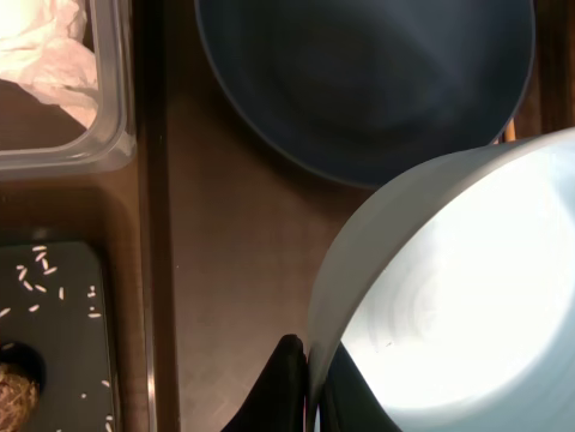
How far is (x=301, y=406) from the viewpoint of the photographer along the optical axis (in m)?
0.070

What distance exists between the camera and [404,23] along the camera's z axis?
26.2 cm

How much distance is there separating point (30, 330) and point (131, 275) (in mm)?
60

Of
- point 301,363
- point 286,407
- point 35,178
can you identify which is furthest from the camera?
point 35,178

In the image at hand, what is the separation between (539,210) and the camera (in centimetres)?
11.7

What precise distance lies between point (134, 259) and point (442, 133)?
0.688ft

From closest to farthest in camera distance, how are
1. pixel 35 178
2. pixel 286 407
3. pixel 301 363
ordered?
pixel 286 407
pixel 301 363
pixel 35 178

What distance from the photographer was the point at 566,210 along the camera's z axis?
0.115m

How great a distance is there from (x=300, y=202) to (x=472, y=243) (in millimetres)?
143

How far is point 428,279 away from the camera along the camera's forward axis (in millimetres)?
123

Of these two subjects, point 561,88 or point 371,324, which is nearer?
point 371,324

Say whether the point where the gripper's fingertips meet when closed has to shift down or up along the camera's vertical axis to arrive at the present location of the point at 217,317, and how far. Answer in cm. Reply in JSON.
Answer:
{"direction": "down", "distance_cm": 2.9}

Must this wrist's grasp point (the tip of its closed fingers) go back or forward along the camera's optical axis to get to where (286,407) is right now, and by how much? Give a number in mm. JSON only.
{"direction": "back", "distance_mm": 34}

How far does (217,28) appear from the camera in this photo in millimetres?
219

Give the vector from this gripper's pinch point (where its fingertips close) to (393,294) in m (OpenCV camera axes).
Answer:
(0.029, -0.009, 0.027)

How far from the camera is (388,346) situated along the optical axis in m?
0.126

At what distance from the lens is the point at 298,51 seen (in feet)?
0.820

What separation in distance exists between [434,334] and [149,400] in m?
0.185

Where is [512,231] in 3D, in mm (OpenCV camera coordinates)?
(72, 5, 120)

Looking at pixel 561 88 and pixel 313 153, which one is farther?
pixel 561 88

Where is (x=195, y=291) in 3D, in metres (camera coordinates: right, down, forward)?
(-0.056, 0.046, 0.241)

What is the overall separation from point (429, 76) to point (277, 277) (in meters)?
0.173

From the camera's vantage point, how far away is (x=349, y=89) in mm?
256

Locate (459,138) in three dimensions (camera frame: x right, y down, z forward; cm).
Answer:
(11.0, -5.0, 24.3)

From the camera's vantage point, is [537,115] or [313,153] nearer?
[313,153]

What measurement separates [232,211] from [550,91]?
9.99 inches

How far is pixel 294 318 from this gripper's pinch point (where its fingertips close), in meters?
0.161
